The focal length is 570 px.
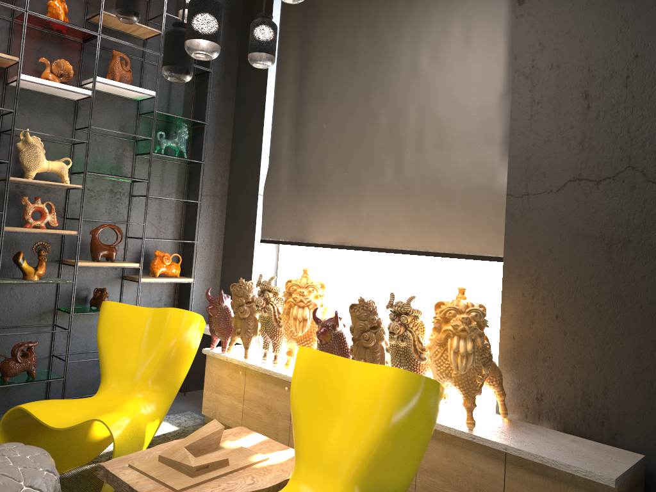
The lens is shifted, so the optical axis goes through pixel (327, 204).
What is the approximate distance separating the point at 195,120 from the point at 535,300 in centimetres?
309

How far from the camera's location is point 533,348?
283 cm

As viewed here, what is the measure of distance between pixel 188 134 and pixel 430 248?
7.81 ft

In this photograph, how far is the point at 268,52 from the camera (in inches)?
98.1

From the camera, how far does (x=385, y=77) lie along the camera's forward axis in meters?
3.95

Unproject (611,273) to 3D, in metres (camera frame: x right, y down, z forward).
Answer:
(1.31, 0.32, 2.62)

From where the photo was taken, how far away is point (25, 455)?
7.88ft

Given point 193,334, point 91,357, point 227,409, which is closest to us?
point 193,334

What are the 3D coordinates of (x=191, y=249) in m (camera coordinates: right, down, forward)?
(-1.17, 0.38, 4.86)

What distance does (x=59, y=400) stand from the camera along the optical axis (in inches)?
119

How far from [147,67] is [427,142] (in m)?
2.50

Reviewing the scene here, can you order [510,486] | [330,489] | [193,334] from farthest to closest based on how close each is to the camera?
1. [193,334]
2. [510,486]
3. [330,489]

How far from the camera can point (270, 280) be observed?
360cm

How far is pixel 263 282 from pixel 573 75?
216 cm

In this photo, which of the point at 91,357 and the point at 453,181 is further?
the point at 91,357

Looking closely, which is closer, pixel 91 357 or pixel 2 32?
pixel 2 32

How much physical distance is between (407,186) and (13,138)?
8.56 ft

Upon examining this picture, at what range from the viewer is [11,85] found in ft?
13.0

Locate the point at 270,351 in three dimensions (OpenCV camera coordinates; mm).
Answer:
(-414, 1058, 4095)

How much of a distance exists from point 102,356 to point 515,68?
287 centimetres

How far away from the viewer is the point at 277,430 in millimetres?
3472

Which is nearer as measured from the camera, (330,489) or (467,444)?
(330,489)

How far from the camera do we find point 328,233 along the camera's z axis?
4.17 meters
